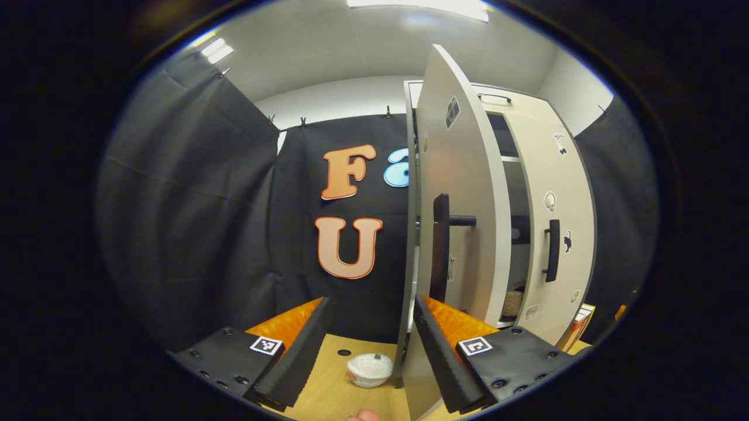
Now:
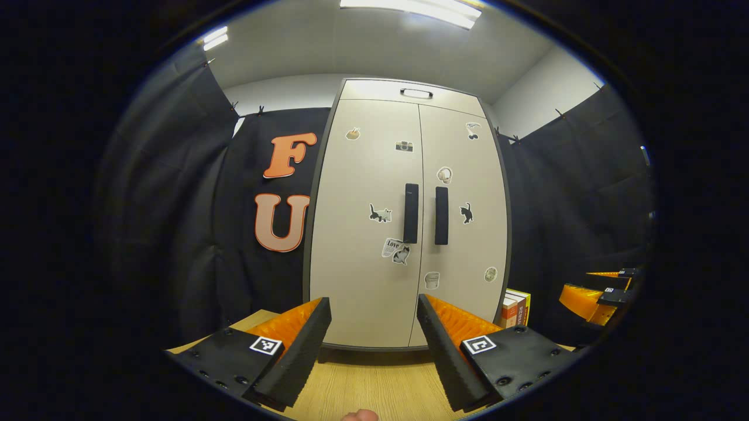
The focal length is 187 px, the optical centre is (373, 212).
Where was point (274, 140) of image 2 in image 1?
[326, 155]
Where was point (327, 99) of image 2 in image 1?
[376, 105]
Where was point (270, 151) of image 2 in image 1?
[324, 169]
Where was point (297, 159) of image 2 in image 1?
[358, 176]
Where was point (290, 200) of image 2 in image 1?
[357, 223]
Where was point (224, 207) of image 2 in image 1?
[278, 232]
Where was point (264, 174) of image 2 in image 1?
[322, 195]
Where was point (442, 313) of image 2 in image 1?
on the gripper
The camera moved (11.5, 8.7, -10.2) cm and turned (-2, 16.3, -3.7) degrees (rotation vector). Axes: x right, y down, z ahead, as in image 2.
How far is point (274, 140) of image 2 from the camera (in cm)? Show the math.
Match in image 1: (326, 155)
Lens distortion: too large to triangulate
Estimated depth ≈ 95.7 cm
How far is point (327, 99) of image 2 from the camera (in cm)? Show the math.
Match in image 1: (376, 105)
Lens distortion: too large to triangulate
Estimated depth ≈ 142.3 cm
